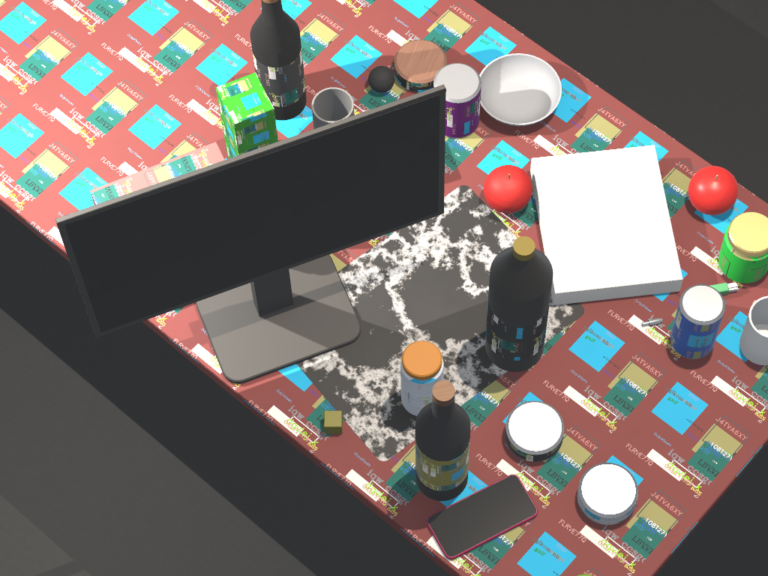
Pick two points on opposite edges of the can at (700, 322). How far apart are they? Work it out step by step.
Physical span: about 6.4 cm
Opposite edges: (675, 315), (719, 328)
Span in pixels = sqrt((719 - 675)^2 + (328 - 315)^2) = 46 px
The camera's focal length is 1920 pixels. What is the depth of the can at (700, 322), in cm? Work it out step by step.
Distance = focal length * physical span / span in pixels = 1920 * 6.4 / 46 = 267.1 cm
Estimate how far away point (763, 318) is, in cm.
286.4
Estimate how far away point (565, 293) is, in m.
2.875
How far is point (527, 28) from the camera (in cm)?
403.6
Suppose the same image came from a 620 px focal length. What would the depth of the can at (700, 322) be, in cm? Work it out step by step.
Distance = focal length * physical span / span in pixels = 620 * 6.4 / 46 = 86.3 cm
